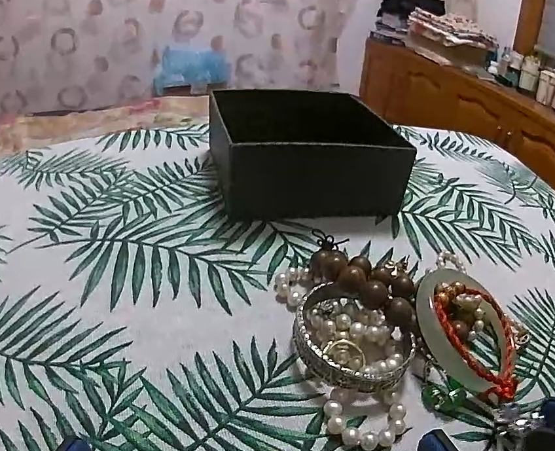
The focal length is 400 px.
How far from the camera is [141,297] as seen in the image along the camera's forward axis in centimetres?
20.4

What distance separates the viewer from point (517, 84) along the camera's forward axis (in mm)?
1567

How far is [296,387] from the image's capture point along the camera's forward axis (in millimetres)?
168

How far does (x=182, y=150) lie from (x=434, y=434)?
12.68 inches

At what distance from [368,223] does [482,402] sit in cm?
14.9

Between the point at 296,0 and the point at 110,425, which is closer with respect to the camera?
the point at 110,425

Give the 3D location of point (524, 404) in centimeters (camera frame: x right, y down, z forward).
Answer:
(13.3, 8.5, 16.8)

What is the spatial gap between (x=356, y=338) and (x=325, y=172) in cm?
11.9

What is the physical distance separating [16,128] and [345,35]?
176.9cm

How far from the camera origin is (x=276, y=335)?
19.2 cm

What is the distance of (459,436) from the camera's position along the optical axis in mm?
152

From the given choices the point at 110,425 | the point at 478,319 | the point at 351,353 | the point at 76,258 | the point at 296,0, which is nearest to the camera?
the point at 110,425

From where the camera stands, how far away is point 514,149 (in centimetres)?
132.3

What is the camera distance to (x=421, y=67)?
178.1cm

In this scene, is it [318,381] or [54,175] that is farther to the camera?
[54,175]

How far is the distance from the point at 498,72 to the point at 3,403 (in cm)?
203.2

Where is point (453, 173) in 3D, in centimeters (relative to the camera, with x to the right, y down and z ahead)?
(17.9, -6.1, 38.6)

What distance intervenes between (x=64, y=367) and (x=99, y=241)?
9.9 cm

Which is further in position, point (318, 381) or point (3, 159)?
point (3, 159)

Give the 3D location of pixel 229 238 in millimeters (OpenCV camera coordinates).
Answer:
(-30, 8, 253)

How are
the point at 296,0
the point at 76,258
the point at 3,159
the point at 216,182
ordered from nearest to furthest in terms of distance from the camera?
the point at 76,258
the point at 216,182
the point at 3,159
the point at 296,0

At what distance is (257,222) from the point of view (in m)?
0.271

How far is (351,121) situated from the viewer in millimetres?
357
